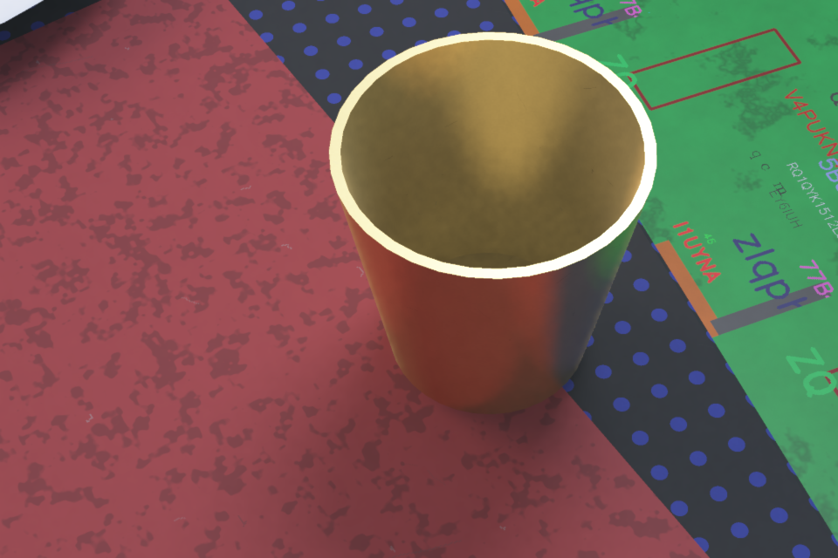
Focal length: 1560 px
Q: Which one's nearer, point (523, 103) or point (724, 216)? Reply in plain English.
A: Of point (523, 103) and point (724, 216), the lower depth value goes to point (523, 103).
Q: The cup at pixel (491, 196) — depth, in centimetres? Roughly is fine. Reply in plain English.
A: The cup at pixel (491, 196) is at a depth of 48 centimetres.
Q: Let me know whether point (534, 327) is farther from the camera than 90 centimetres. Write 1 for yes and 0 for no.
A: 0
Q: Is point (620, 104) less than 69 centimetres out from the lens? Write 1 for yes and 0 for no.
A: 1
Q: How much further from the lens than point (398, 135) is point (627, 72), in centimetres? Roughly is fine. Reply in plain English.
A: Subtracting the depth of point (398, 135) from that of point (627, 72) gives 109 centimetres.
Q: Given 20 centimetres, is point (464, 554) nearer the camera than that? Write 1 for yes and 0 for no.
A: 0
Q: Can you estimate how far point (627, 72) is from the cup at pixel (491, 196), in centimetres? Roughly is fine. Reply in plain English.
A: The distance of the cup at pixel (491, 196) from point (627, 72) is about 109 centimetres.
